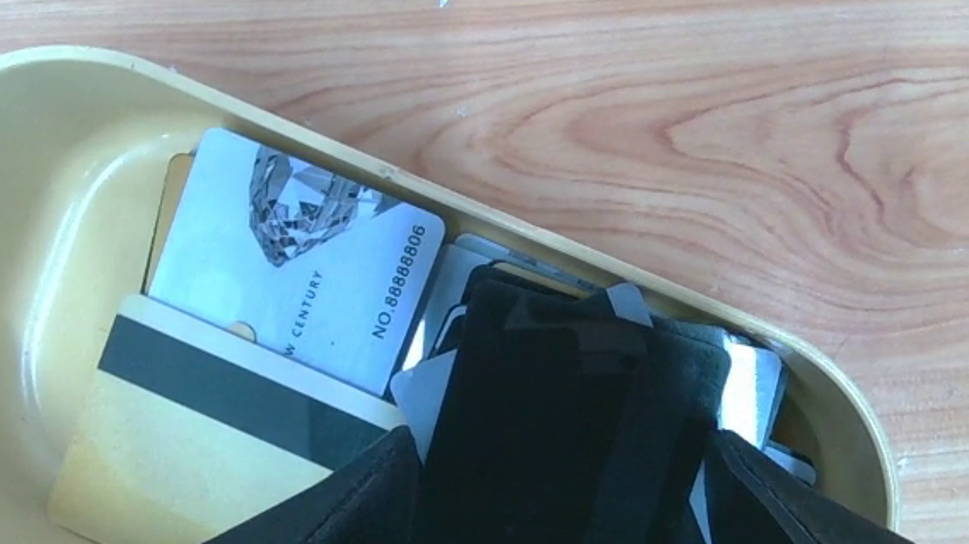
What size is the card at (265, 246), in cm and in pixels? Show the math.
Physical size ≈ 5.4 cm
Edges: (178, 210), (416, 309)
Size in pixels = √((416 − 178)² + (309 − 210)²) = 258 px
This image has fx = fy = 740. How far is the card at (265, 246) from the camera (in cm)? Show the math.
Distance from the camera = focal length × physical size ÷ size in pixels = 740 × 5.4 ÷ 258 = 15.5 cm
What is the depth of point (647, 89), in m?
0.17
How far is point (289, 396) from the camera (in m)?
0.15
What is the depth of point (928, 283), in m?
0.17
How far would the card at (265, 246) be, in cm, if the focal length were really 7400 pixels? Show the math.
Distance from the camera = focal length × physical size ÷ size in pixels = 7400 × 5.4 ÷ 258 = 154.9 cm
